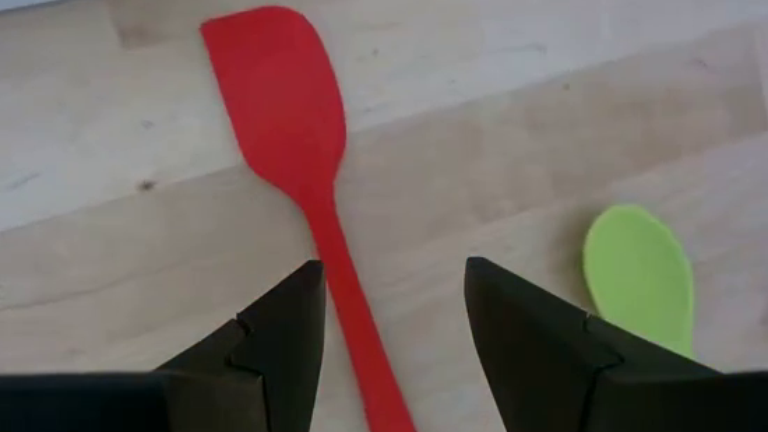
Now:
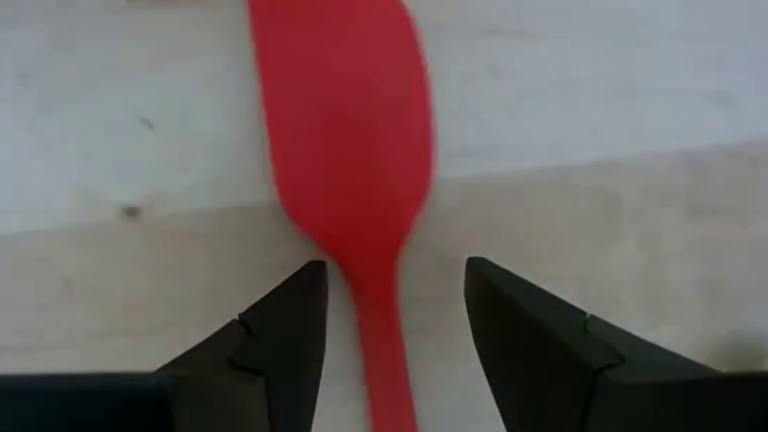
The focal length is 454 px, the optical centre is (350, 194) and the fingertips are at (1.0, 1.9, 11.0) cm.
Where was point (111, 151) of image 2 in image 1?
[126, 147]
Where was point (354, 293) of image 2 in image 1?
[306, 216]
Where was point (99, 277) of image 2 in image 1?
[132, 234]
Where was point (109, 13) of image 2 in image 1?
[111, 56]
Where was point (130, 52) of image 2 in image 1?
[129, 79]
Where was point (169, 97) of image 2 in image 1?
[160, 105]
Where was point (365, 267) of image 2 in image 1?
[310, 198]
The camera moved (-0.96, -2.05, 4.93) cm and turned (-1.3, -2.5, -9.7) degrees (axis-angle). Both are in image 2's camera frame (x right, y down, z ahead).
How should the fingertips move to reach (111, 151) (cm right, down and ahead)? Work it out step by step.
Match in image 1: (126, 147)
Lens distortion: small
Without the rotation = (126, 147) rotated by (1.3, 2.5, 9.7) degrees = (161, 103)
Parallax in x = 161 − 111 = 50 px
Pixels from centre = 161 − 350 = -189 px
Depth = (focal length × move right − pixels from centre × move ahead) / parallax = (454 × (-0.96) − (-189) × 4.93) / 50 = (-435.84 − (-931.77)) / 50 = 495.93 / 50 = 9.9 cm
Right of the camera = (x − centre x) × depth / focal length = (111 − 350) × 9.9 / 454 = -5.2 cm
Down from the camera = (y − centre y) × depth / focal length = (151 − 194) × 9.9 / 454 = -0.9 cm
Offset = (right, down, depth) − fingertips = (-5.2, -0.9, 9.9) − (1.0, 1.9, 11.0) = (-6.2, -2.8, -1.1) cm
Between the fingers? no
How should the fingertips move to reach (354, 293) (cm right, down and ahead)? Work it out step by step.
Match in image 1: (306, 216)
Lens distortion: small
Without the rotation = (306, 216) rotated by (1.3, 2.5, 9.7) degrees = (324, 200)
Parallax in y = 200 − 293 = -93 px
Pixels from centre = 200 − 194 = 6 px
Depth = (focal length × move down − pixels from centre × move ahead) / parallax = (454 × (-2.05) − 6 × 4.93) / (-93) = (-930.7 − 29.58) / (-93) = -960.28 / (-93) = 10.3 cm
Right of the camera = (x − centre x) × depth / focal length = (354 − 350) × 10.3 / 454 = 0.1 cm
Down from the camera = (y − centre y) × depth / focal length = (293 − 194) × 10.3 / 454 = 2.2 cm
Offset = (right, down, depth) − fingertips = (0.1, 2.2, 10.3) − (1.0, 1.9, 11.0) = (-0.9, 0.3, -0.7) cm
Between the fingers? yes
